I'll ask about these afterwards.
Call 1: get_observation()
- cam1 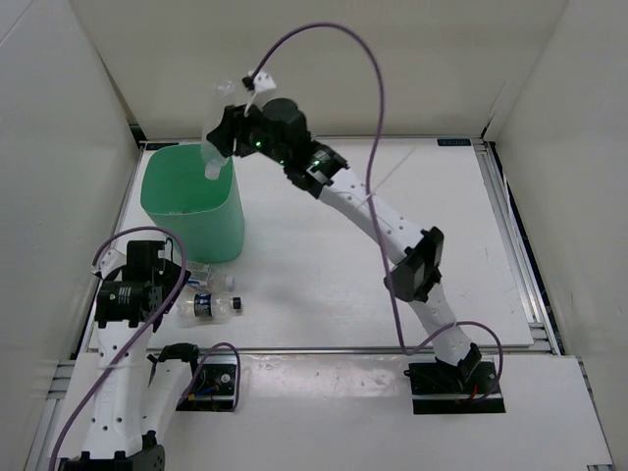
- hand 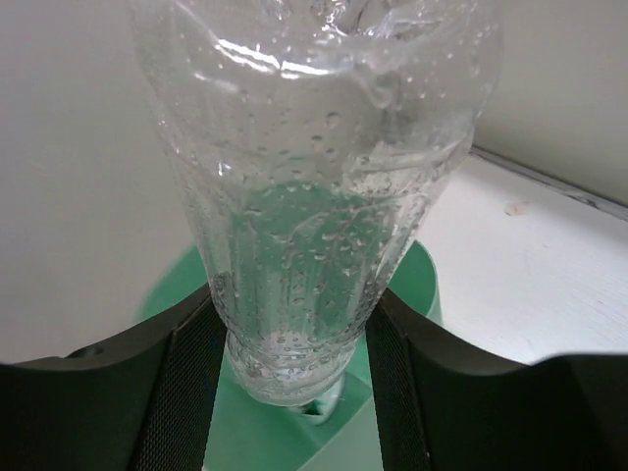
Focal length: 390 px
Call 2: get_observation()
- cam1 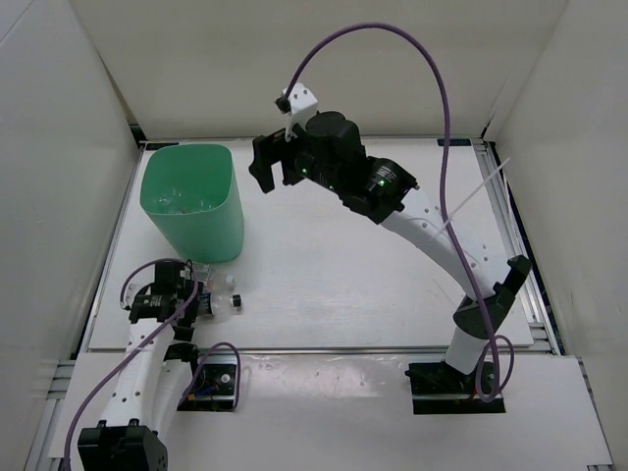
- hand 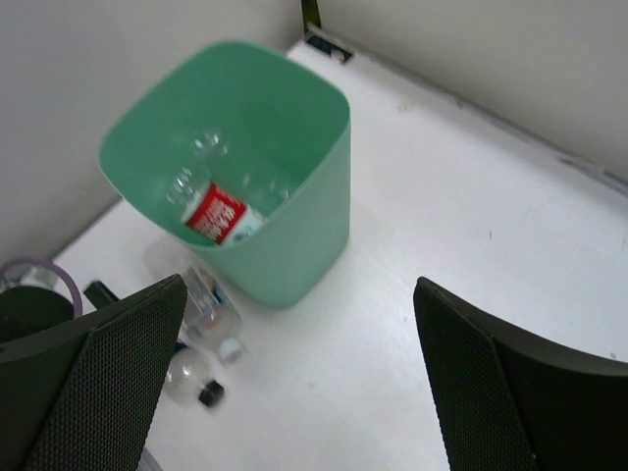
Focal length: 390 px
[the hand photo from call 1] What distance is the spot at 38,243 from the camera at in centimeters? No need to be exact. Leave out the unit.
48
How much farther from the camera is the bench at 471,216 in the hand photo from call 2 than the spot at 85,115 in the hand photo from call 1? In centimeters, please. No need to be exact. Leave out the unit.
13
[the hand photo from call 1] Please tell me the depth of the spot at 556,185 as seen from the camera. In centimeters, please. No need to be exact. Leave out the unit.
54
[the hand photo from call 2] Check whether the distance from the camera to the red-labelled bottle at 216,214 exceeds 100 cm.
no
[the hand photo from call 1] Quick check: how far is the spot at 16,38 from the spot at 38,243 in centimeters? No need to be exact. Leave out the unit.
23
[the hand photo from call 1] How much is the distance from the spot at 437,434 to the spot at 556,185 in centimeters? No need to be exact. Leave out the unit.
58
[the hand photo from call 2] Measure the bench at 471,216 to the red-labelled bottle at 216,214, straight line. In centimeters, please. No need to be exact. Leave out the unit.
37
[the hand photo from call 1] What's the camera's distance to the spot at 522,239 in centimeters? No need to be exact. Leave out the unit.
51
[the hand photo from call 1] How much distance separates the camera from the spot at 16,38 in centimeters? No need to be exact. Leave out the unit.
37
